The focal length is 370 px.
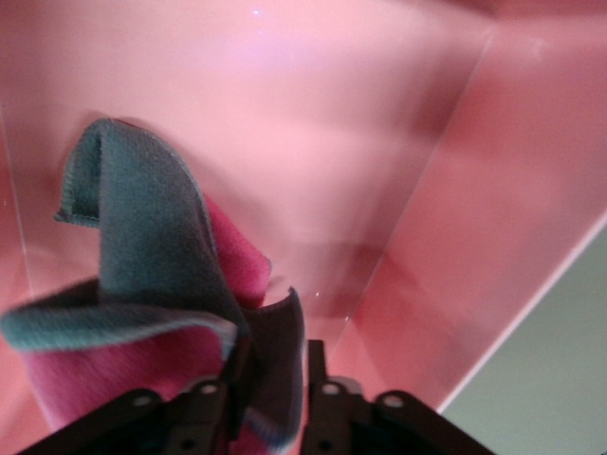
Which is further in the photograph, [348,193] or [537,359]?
[537,359]

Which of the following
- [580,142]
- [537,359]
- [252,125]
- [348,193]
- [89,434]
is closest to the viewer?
[89,434]

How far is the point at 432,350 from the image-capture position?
17.9 cm

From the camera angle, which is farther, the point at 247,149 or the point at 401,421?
the point at 247,149

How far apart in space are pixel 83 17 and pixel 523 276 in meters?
0.207

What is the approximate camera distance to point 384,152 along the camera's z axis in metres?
0.202

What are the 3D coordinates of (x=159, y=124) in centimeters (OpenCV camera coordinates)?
(-7.3, -5.2, 18.3)

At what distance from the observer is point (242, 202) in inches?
8.36

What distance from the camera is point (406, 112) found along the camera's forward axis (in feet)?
0.623

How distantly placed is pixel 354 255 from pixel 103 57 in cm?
17.3

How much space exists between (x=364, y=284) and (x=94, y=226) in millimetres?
173

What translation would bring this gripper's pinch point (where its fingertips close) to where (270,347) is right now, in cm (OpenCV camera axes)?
(-0.5, -0.6, 0.2)

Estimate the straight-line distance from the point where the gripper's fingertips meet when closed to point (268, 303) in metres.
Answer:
0.096

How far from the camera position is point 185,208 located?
17.5 cm

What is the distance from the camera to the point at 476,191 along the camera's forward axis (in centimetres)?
16.8

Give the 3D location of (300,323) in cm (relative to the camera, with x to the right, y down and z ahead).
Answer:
(-0.3, 4.7, 18.3)

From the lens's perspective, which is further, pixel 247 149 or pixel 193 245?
pixel 247 149

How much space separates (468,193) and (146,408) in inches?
6.15

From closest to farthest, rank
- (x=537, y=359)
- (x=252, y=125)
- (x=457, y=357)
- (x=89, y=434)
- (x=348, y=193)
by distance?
1. (x=89, y=434)
2. (x=457, y=357)
3. (x=252, y=125)
4. (x=348, y=193)
5. (x=537, y=359)

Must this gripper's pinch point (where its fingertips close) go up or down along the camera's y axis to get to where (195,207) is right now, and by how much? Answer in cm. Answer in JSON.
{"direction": "up", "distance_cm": 7.1}

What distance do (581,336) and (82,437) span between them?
1.199ft

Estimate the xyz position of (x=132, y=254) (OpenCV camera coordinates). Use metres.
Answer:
(-0.076, 0.011, 0.159)

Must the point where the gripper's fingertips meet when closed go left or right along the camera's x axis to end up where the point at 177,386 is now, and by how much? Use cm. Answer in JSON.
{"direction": "left", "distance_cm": 3.6}

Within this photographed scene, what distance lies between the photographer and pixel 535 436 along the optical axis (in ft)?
1.332

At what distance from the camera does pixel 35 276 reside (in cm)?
23.0

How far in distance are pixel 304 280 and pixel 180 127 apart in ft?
0.410

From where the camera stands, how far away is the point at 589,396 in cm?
36.5
